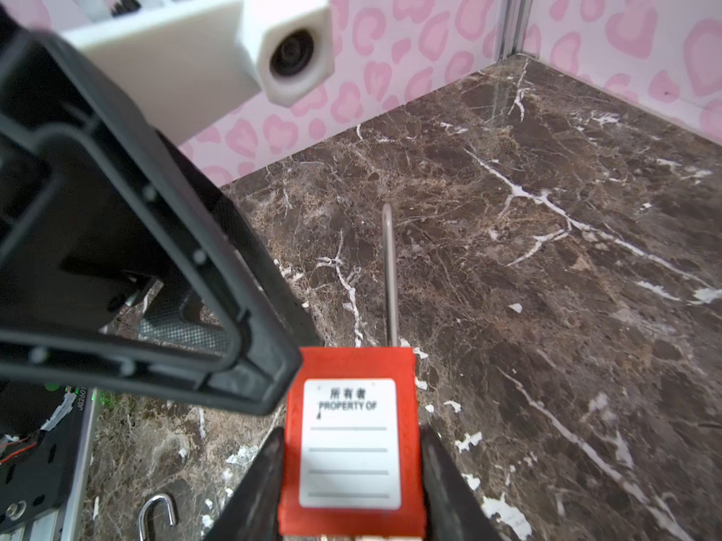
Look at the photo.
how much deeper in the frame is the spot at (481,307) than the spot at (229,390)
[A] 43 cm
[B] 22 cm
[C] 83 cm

B

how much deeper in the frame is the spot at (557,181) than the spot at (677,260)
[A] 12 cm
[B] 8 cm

B

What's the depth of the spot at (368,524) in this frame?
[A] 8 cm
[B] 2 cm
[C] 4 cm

A

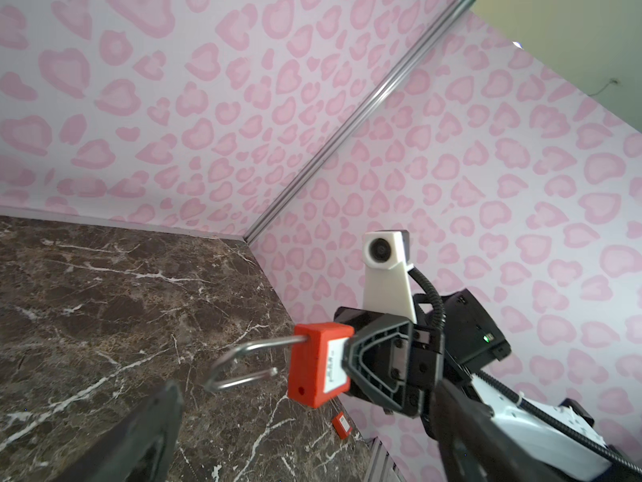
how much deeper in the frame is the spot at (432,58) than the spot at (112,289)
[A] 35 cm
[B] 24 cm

A

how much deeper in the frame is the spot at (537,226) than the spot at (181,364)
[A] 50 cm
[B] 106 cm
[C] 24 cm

C

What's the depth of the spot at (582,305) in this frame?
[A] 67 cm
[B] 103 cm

A

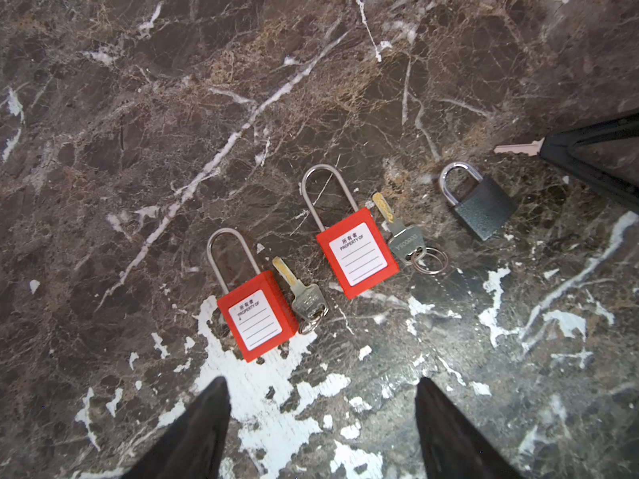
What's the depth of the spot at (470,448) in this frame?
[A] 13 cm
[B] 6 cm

B

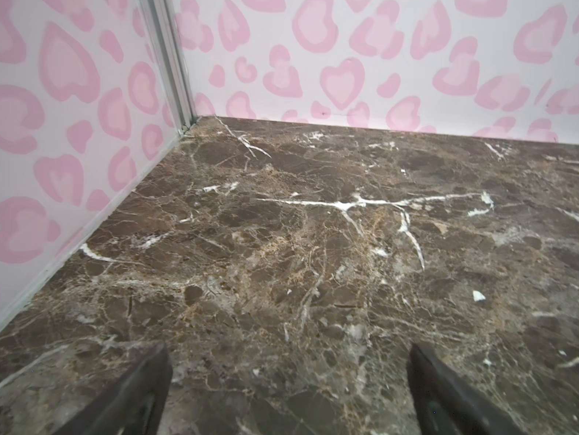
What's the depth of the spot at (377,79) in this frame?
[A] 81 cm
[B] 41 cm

B

